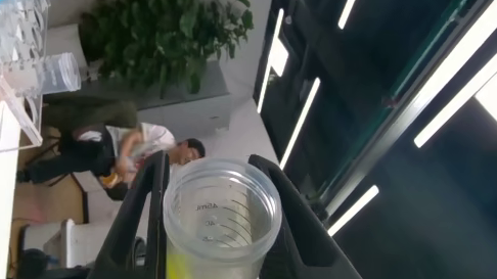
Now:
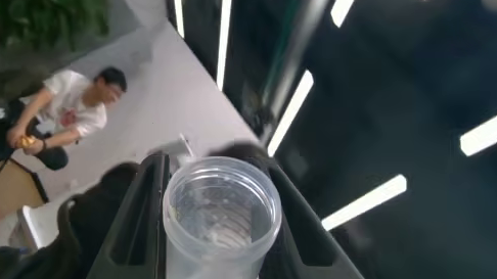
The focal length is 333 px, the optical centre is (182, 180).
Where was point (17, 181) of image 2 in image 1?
[70, 194]
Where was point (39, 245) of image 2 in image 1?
[69, 259]
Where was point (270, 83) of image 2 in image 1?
[333, 183]
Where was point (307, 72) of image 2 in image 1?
[374, 186]
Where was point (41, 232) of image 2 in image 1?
[74, 248]
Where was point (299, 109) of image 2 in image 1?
[355, 218]
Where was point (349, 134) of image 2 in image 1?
[403, 260]
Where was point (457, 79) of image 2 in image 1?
out of view
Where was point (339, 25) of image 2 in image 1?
[419, 145]
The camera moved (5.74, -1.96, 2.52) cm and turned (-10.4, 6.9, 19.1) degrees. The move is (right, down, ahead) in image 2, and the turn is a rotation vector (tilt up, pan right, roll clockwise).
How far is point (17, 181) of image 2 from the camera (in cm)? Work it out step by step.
Match in image 1: (70, 194)
Lens distortion: small
Without the rotation = (70, 194) rotated by (10.4, -6.9, -19.1) degrees = (25, 178)
Parallax in x = 25 - 17 = 8 px, too small to triangulate
Estimated depth ≈ 291.5 cm
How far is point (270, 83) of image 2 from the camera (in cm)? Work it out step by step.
Match in image 1: (333, 183)
Lens distortion: small
Without the rotation = (333, 183) rotated by (10.4, -6.9, -19.1) degrees = (274, 82)
Parallax in x = 274 - 270 = 4 px, too small to triangulate
Estimated depth ≈ 418.7 cm
